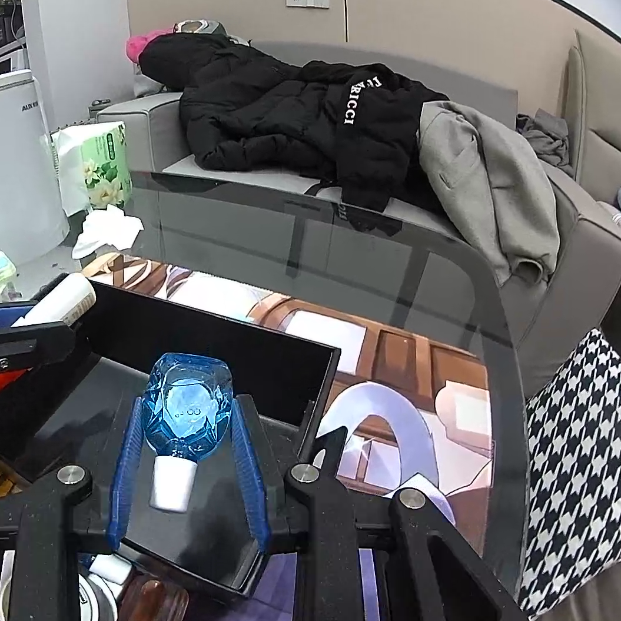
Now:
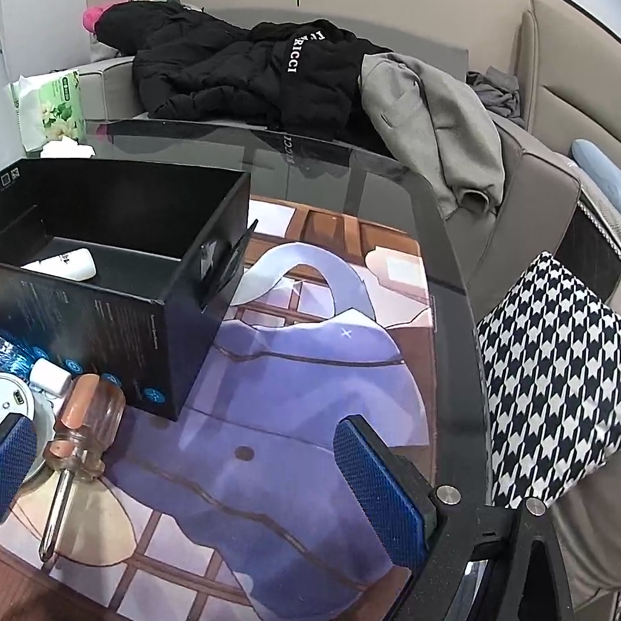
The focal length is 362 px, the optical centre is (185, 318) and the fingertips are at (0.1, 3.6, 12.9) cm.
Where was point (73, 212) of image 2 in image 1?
[128, 336]
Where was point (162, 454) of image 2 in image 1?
out of view
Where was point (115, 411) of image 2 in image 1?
[178, 609]
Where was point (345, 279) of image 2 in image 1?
[414, 434]
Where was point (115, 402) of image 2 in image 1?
[179, 601]
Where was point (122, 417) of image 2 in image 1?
[185, 612]
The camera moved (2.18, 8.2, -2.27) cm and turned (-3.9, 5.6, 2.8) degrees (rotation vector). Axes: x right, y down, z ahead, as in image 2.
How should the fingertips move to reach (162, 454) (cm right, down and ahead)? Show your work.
In image 1: out of view, so can't triangulate
Depth ≈ 15.3 cm
Right of the camera ≈ -1.1 cm
Down from the camera ≈ 6.1 cm
From the fingertips = (right, down, depth) − fingertips = (-1.1, 6.1, 15.3) − (0.1, 3.6, 12.9) = (-1.2, 2.5, 2.4) cm
Would the fingertips close on that exact spot? no
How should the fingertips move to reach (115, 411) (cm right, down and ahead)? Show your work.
In image 1: (178, 609)
Lens distortion: too large to triangulate
Depth ≈ 15.0 cm
Right of the camera ≈ -3.1 cm
Down from the camera ≈ 4.0 cm
From the fingertips = (right, down, depth) − fingertips = (-3.1, 4.0, 15.0) − (0.1, 3.6, 12.9) = (-3.2, 0.4, 2.1) cm
Would the fingertips close on that exact spot? no
